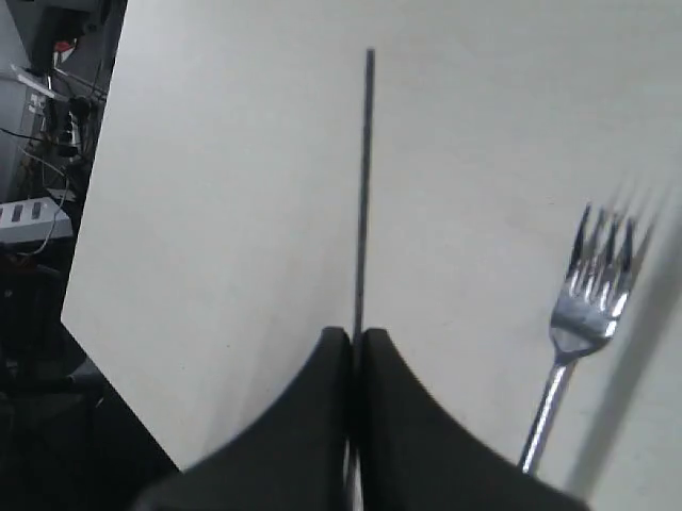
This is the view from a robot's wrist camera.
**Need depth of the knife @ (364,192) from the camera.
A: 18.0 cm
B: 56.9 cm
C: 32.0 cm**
C

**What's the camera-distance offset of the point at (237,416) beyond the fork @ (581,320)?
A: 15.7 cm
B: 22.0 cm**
A

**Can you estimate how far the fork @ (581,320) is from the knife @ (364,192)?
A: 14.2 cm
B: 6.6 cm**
A

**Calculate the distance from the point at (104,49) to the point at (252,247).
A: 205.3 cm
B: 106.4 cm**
A

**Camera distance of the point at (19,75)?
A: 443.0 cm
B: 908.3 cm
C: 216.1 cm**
C

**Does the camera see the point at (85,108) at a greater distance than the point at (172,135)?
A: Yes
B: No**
A

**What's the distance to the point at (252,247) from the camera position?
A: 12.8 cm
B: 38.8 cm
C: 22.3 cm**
B

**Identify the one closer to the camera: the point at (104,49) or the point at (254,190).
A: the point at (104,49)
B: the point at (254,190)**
B

